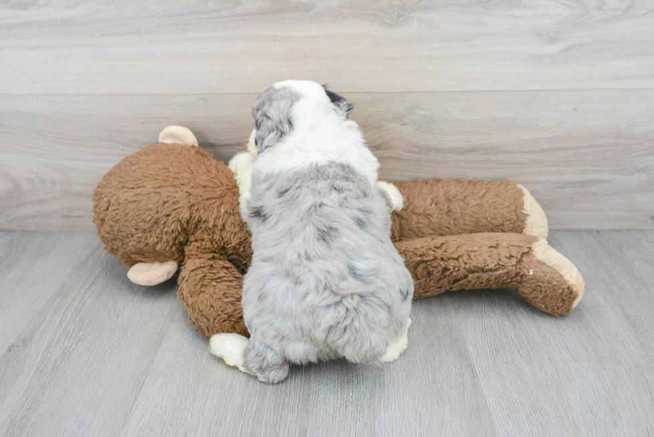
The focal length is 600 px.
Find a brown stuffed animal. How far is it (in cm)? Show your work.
Position in the image: (217, 239)
Opposite edges: (93, 219), (574, 266)
Span in pixels = √((574 − 93)² + (266 − 219)²) = 483 px
Physical span ≈ 58.9 cm
Depth = focal length × physical span / span in pixels = 600 × 58.9 / 483 = 73.2 cm
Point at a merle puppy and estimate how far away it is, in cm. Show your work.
Position in the image: (315, 241)
Opposite edges: (304, 81), (323, 358)
Span in pixels = √((323 − 304)² + (358 − 81)²) = 278 px
Physical span ≈ 28.9 cm
Depth = focal length × physical span / span in pixels = 600 × 28.9 / 278 = 62.4 cm
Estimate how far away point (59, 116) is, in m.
0.813
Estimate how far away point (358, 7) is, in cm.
73.6
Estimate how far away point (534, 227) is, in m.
0.783
